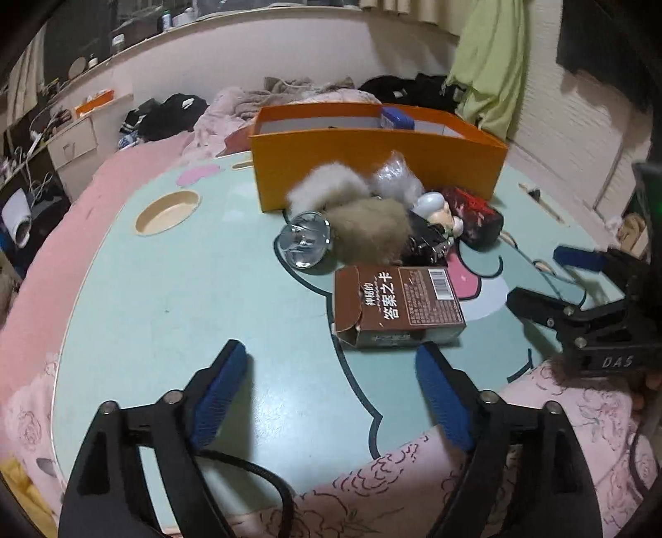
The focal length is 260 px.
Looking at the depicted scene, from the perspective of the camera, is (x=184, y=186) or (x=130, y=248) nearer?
(x=130, y=248)

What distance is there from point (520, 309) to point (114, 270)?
30.7cm

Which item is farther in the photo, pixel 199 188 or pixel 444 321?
pixel 199 188

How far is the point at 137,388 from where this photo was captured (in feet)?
0.335

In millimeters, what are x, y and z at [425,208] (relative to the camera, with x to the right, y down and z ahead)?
(66, -48, 161)

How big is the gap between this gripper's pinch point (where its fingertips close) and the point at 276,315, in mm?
34

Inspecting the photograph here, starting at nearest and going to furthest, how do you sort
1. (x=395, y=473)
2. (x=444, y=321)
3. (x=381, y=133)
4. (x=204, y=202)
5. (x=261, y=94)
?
(x=395, y=473) → (x=444, y=321) → (x=381, y=133) → (x=204, y=202) → (x=261, y=94)

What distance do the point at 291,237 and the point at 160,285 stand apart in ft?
0.328

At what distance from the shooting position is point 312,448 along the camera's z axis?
0.093m

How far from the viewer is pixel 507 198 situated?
234mm

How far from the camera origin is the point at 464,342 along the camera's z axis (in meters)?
0.125

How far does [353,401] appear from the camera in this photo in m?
0.108

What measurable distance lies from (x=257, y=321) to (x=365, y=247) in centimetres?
7.1

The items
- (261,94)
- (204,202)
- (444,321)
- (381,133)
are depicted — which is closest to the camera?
(444,321)

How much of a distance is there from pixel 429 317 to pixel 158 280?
0.176 m

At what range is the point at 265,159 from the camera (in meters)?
0.167

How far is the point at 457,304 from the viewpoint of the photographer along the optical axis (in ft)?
0.387

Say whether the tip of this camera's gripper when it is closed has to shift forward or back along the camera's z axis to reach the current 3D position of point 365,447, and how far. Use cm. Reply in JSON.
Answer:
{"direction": "back", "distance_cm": 3.7}

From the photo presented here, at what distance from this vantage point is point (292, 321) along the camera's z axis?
0.448 feet

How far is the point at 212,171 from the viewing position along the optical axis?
0.266 meters

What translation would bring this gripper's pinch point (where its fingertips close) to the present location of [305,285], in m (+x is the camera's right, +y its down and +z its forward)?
(-0.014, -0.031, 0.022)

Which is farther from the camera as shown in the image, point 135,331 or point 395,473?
point 135,331

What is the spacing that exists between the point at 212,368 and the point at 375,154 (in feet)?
0.580

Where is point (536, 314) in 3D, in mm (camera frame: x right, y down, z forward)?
(122, 21, 113)

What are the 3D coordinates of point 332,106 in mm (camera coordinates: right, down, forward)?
(3, -193, 237)

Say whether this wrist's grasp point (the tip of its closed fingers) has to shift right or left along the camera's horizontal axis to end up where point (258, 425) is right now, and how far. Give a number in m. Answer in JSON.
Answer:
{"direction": "left", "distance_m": 0.032}

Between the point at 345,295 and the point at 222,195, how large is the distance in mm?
176
